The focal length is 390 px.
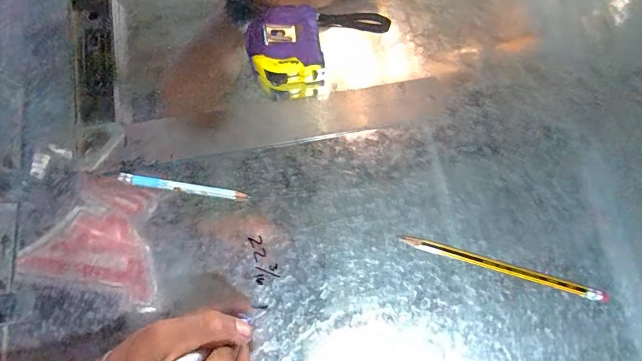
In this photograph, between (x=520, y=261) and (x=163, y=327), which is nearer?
(x=163, y=327)

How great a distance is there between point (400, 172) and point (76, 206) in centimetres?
29.9

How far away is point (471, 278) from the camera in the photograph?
34.3cm

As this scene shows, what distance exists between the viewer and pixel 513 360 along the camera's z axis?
0.330 m

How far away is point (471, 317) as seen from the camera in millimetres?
338

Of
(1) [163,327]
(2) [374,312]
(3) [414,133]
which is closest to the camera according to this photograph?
(1) [163,327]

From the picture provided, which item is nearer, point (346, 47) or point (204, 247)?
point (204, 247)

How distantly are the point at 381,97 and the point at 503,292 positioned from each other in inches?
8.20

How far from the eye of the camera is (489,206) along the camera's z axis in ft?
1.174

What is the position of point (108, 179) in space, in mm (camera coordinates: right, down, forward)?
(-194, -1, 359)

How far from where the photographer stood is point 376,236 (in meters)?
0.352

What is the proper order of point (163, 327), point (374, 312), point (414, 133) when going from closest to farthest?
1. point (163, 327)
2. point (374, 312)
3. point (414, 133)

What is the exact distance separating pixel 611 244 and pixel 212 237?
1.179ft

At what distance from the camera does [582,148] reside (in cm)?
37.1

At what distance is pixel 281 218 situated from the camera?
35.5cm

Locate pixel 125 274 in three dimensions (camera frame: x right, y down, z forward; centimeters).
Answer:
(-17.1, 8.3, 34.4)

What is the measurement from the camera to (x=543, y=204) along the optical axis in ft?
1.179

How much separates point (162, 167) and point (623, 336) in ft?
1.404

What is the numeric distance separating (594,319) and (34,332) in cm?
47.8

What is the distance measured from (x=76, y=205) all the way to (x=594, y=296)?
18.32 inches

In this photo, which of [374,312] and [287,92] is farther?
[287,92]

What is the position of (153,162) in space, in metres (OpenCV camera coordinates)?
(-0.154, -0.016, 0.361)

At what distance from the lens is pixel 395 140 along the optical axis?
372mm
